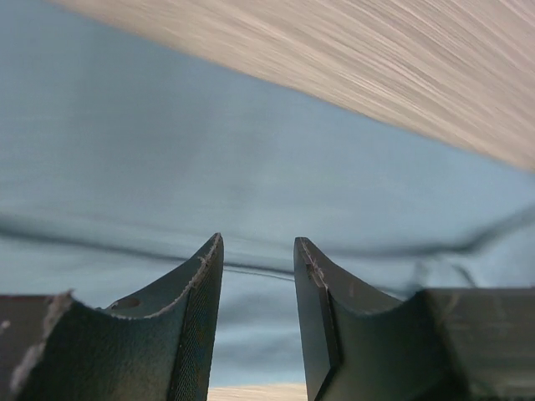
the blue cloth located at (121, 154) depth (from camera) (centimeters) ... 21.3
